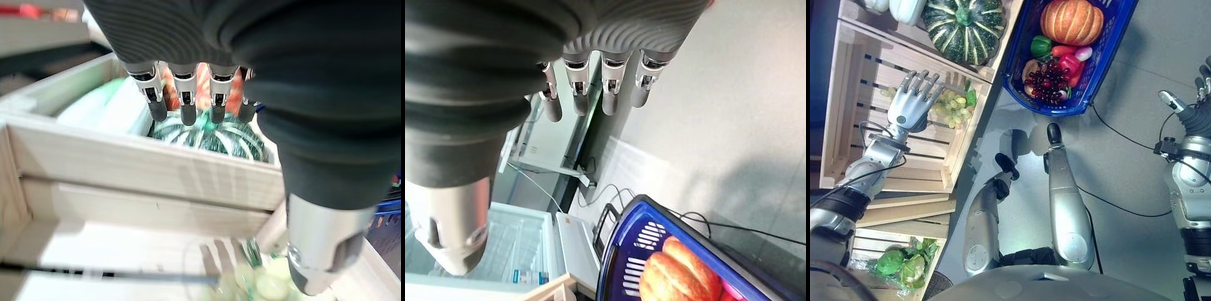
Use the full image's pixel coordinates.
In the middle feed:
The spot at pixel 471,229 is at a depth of 73 millimeters.
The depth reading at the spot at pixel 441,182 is 60 millimeters.
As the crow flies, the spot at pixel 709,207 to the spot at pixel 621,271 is 458 millimeters.
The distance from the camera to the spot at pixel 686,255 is 442 millimeters.
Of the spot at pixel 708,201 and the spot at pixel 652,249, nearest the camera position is the spot at pixel 652,249.
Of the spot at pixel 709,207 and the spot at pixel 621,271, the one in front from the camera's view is the spot at pixel 621,271.
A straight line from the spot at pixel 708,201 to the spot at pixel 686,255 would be 440 millimeters long.
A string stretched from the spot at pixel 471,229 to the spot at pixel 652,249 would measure 573 millimeters.
